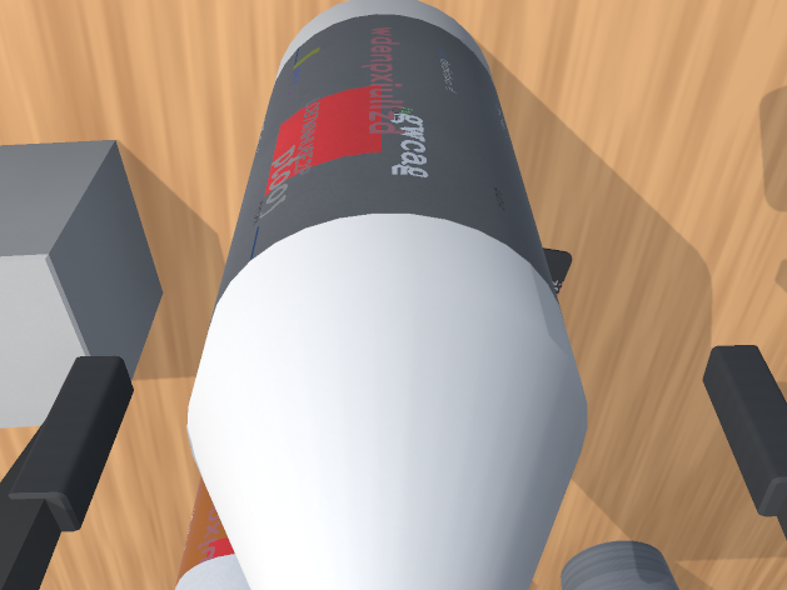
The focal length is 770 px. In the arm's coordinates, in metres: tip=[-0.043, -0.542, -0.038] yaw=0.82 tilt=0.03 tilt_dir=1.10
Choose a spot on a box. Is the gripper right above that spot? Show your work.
Box: pixel (18, 279)
Going straight down, the gripper lands at: (416, 308)
Gap right in the image ~ -0.090 m
Gap up in the image ~ -0.027 m (as if seen from straight overhead; perspective puts the point's pixel above the landing spot)
Image right, in the arm's axes = (cos(yaw), sin(yaw)) = (cos(0.82), sin(0.82)) = (0.682, 0.731)
Image up, in the arm's axes = (-sin(yaw), cos(yaw)) = (-0.731, 0.682)
Move = gap right * image right + gap up * image up = -0.090 * (0.682, 0.731) + (-0.027) * (-0.731, 0.682) = (-0.042, -0.084) m
New position = tip + move = (-0.043, -0.542) + (-0.042, -0.084) = (-0.085, -0.626) m
Distance to move = sqrt((-0.042)**2 + (-0.084)**2) = 0.094 m
Lined up (within 0.02 m)? 0.094 >= 0.02, so no
